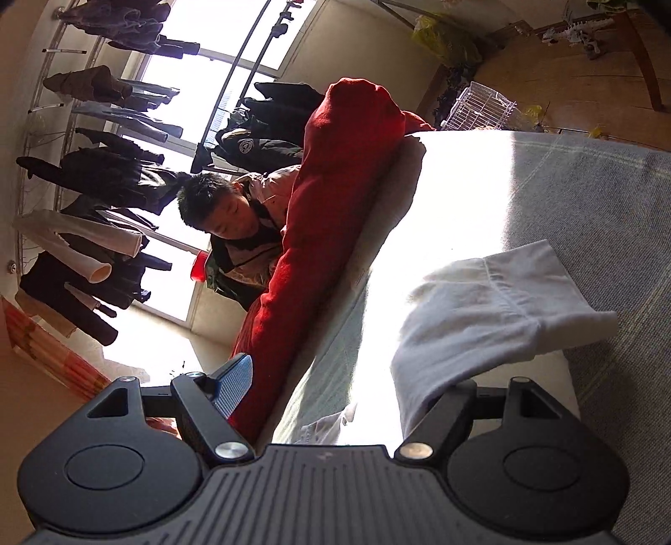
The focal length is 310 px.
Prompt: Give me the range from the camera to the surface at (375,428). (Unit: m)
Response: around 0.25 m

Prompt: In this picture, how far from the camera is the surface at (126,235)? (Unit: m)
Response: around 1.70 m

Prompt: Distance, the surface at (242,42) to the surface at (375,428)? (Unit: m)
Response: around 2.45 m

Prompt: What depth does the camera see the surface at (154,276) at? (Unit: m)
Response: around 2.50 m

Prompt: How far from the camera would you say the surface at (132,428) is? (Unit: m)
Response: around 0.06 m

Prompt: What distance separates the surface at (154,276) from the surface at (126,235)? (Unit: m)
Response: around 0.87 m

